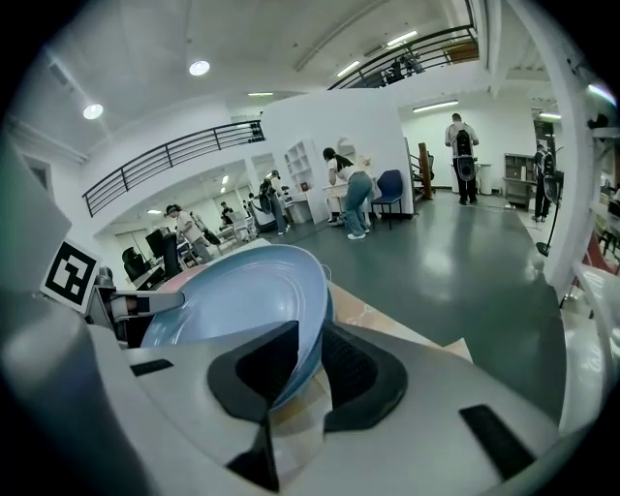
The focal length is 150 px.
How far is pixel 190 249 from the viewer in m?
3.040

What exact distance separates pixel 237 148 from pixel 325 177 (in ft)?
9.497

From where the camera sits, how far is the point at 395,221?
7.181ft

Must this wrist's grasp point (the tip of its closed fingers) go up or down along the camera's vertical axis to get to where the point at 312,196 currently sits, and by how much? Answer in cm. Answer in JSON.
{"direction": "up", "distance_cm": 123.3}

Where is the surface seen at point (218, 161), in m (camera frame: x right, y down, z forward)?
(-2.645, -2.534, 3.384)

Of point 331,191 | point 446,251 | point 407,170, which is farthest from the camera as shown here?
point 331,191

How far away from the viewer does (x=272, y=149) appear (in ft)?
13.035

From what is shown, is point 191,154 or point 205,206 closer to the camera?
point 191,154

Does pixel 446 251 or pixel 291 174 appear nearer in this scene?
pixel 446 251

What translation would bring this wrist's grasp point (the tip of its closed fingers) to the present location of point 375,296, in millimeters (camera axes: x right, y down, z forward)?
(516, 319, 985)

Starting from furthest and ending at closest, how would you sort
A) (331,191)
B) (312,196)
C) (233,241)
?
(233,241)
(312,196)
(331,191)

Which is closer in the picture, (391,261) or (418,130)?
(391,261)

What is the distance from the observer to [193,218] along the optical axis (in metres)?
2.310

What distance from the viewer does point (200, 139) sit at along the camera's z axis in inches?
119.00

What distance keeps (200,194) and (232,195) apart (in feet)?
4.084

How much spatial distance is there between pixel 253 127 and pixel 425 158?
5.139m

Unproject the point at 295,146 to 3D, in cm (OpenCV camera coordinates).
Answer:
(-35.8, -236.9, 293.7)

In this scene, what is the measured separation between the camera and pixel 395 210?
7.210 ft

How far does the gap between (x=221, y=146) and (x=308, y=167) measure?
9.757 ft

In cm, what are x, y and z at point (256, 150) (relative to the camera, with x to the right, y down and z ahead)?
(-171.2, -308.9, 387.4)

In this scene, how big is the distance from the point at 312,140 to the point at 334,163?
1696 millimetres

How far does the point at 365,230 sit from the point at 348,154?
1.461 m

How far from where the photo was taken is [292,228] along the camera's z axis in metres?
3.544

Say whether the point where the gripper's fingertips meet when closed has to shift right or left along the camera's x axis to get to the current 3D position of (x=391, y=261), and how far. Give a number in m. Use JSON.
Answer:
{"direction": "right", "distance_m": 0.832}

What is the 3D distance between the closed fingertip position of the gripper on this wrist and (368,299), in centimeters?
114.1

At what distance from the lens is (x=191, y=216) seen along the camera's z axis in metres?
2.269

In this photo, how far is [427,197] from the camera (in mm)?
2743
